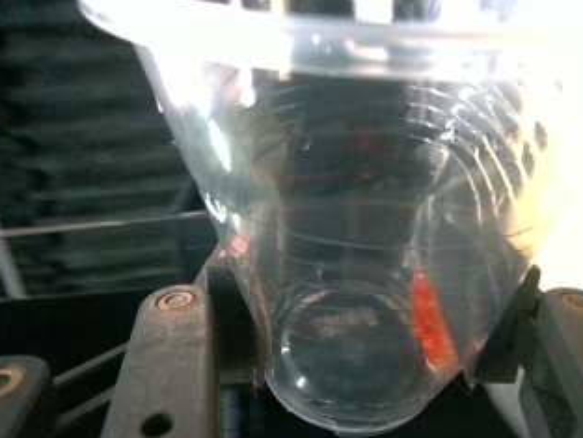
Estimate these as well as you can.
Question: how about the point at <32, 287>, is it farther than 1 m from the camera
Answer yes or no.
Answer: Yes.

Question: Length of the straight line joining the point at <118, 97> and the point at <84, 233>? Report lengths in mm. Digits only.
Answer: 663

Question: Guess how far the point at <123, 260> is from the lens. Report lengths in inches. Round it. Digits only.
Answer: 79

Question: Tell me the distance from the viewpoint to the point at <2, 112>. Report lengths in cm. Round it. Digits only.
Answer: 182

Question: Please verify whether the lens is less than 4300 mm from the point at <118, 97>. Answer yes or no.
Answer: Yes.

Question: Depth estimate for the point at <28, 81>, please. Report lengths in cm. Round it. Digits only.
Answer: 179

